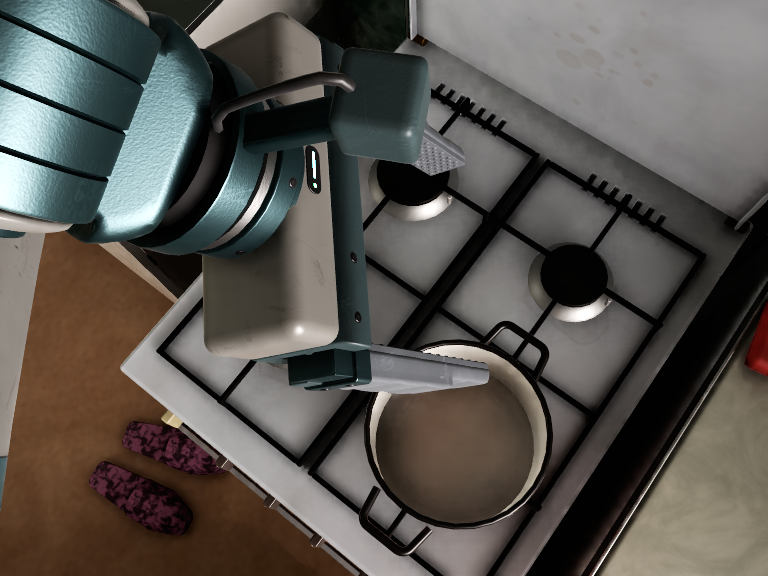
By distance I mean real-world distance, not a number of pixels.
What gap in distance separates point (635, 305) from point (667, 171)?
164mm

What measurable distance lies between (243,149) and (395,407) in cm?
57.2

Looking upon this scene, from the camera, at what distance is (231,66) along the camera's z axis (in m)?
0.233

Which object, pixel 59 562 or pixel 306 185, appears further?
pixel 59 562

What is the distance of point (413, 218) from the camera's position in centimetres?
87.8

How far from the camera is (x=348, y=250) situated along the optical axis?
0.915 feet

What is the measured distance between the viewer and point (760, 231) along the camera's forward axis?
1.006m

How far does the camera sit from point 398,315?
0.840m

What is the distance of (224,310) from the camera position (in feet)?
0.856

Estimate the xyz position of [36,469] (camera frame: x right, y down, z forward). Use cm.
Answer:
(-79.3, 41.4, 163.1)

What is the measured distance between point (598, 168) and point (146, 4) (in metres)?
0.639

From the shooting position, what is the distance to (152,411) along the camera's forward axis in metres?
1.660

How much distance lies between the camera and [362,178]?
35.50 inches

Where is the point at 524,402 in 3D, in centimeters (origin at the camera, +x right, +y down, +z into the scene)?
(14.4, 11.7, 73.3)

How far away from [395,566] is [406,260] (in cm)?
34.4

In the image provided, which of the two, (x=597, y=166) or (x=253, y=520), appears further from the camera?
(x=253, y=520)

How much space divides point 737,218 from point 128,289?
1.402 meters

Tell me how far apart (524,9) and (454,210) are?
0.241m

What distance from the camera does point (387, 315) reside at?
0.840 metres

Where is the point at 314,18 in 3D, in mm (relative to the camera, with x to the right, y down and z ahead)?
(-116, -450, 1195)

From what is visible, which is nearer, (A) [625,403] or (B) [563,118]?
(A) [625,403]

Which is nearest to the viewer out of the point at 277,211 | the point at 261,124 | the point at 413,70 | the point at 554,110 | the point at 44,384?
the point at 413,70

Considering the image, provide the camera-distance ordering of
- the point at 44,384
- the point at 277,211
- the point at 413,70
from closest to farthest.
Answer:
the point at 413,70 < the point at 277,211 < the point at 44,384
